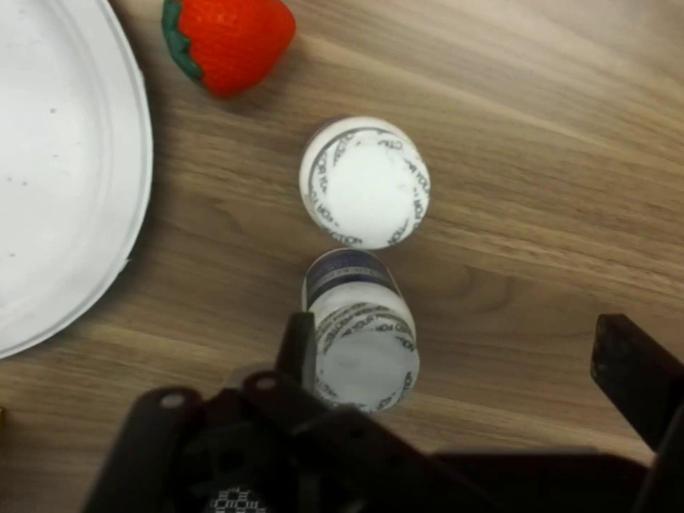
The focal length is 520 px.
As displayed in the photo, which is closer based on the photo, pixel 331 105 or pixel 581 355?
pixel 331 105

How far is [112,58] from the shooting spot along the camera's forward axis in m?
0.213

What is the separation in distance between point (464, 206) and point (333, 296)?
9.4cm

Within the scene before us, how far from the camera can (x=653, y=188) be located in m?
0.263

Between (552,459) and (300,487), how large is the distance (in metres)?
0.046

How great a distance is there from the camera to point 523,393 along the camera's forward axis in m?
0.293

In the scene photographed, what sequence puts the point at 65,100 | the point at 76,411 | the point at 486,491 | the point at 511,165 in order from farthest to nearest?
the point at 76,411 → the point at 511,165 → the point at 65,100 → the point at 486,491

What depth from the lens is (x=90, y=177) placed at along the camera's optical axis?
240 millimetres

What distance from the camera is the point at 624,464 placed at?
9.2cm

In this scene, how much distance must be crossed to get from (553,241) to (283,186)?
0.141 meters

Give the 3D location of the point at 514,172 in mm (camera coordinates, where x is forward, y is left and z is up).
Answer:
(256, -86, 41)

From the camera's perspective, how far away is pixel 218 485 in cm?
11.5

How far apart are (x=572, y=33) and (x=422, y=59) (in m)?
0.071

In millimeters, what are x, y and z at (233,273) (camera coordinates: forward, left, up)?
(262, 54, -9)

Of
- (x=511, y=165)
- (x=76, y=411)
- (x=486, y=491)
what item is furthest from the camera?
(x=76, y=411)

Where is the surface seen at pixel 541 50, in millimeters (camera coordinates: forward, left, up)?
(241, -93, 96)

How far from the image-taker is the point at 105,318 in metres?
0.264

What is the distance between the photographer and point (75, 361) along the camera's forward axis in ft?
0.884

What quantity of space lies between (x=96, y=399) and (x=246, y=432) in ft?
0.654

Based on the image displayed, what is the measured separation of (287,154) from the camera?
9.72 inches

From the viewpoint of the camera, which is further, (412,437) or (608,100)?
(412,437)

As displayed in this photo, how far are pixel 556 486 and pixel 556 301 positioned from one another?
0.208m
